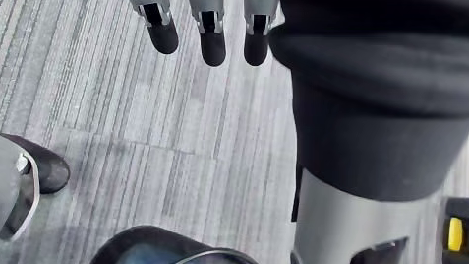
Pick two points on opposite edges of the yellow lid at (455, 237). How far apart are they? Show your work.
Real size ~ 12.8 cm
Edge pixels: (455, 218), (455, 251)
Apparent size = 251 - 218 = 33 px
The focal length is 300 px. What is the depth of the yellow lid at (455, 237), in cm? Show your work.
Depth = focal length * real size / apparent size = 300 * 12.8 / 33 = 116.4 cm
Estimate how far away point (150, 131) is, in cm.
52.3
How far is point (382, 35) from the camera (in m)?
0.055
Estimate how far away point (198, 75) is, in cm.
57.6
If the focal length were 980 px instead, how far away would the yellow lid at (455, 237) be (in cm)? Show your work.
Depth = focal length * real size / apparent size = 980 * 12.8 / 33 = 380.1 cm
